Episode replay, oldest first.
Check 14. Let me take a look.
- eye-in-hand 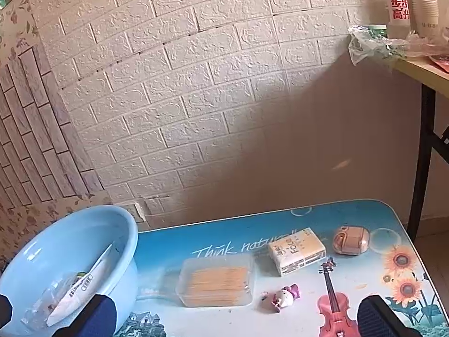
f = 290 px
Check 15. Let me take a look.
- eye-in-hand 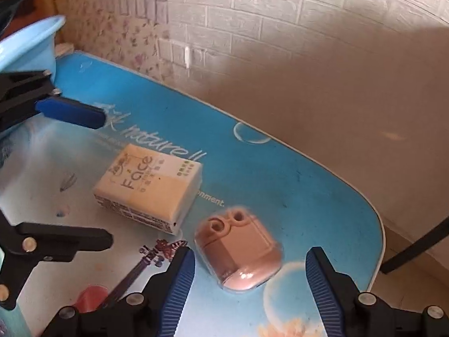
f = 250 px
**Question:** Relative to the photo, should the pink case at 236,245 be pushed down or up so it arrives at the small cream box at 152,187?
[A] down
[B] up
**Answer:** [B]

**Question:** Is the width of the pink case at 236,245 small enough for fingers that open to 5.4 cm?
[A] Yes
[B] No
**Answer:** [A]

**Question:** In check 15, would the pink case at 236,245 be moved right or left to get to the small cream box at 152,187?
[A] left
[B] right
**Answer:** [A]

